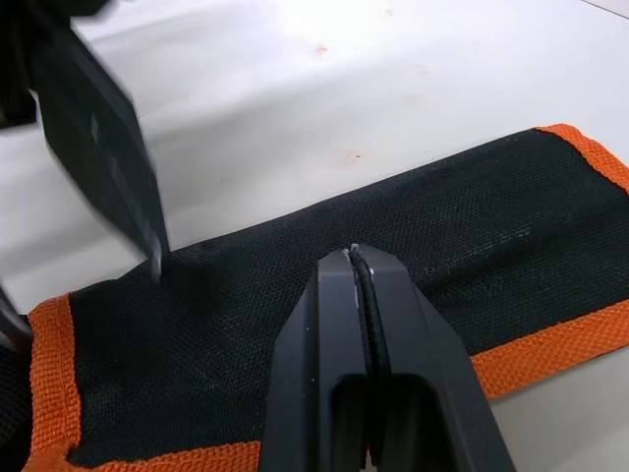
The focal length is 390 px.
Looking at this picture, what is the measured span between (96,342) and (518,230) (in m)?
0.126

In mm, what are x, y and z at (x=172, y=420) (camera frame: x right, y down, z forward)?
(-34, 44, 91)

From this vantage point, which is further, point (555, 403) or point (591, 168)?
point (591, 168)

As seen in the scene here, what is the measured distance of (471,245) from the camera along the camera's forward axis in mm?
114

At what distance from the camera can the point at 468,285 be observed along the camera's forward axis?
0.108 m

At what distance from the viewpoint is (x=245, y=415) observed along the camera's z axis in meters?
0.091

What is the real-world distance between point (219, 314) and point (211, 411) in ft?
0.084

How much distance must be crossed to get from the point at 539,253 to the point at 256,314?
84 millimetres

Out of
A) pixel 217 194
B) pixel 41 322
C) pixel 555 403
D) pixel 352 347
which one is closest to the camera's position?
pixel 352 347

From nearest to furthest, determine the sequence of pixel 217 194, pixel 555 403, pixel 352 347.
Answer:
1. pixel 352 347
2. pixel 555 403
3. pixel 217 194

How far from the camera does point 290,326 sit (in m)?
0.069

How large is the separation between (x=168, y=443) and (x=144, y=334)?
30 millimetres

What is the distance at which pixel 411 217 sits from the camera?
12.6 centimetres

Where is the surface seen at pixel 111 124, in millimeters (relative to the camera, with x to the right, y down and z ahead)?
(-48, -26, 91)

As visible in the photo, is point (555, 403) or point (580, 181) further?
point (580, 181)

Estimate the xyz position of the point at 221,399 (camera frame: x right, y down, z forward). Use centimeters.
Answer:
(-2.2, 4.0, 9.3)

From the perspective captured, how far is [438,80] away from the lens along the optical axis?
0.567 ft

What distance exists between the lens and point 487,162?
0.132 meters

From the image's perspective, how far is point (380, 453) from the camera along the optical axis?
62mm

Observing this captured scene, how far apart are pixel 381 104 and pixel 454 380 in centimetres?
13.2

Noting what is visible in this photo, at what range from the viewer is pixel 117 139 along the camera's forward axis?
9.4cm

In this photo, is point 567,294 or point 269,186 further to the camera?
point 269,186
